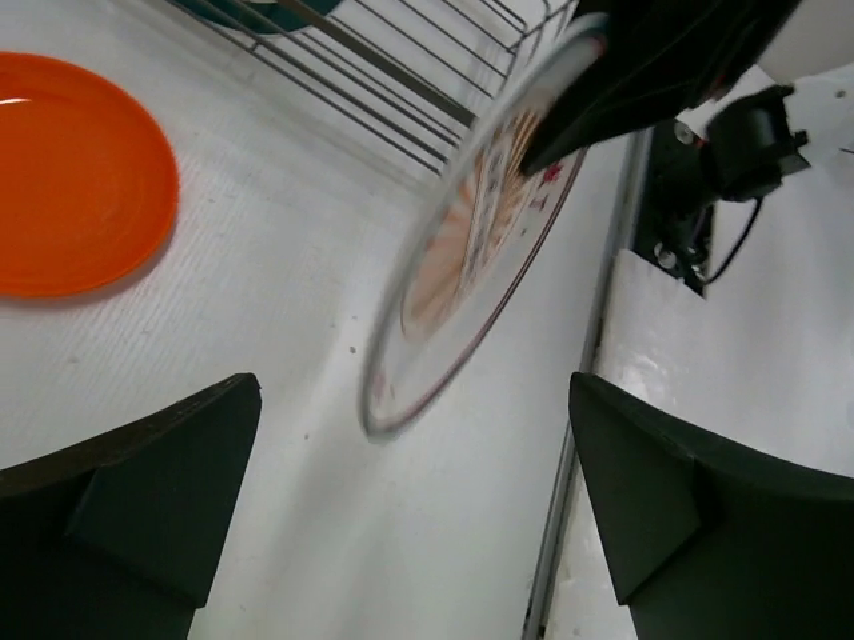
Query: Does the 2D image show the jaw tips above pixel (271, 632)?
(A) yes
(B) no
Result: (A) yes
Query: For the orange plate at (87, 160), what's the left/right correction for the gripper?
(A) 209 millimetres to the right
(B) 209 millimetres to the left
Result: (B) 209 millimetres to the left
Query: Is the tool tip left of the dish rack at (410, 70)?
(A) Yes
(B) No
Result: (B) No
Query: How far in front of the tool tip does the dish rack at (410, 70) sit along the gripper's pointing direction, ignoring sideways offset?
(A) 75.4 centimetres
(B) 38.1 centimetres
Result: (B) 38.1 centimetres
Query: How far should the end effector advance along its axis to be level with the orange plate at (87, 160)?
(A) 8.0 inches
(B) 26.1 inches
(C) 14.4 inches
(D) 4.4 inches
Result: (A) 8.0 inches
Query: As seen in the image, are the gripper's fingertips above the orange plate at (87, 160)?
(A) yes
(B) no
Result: (B) no
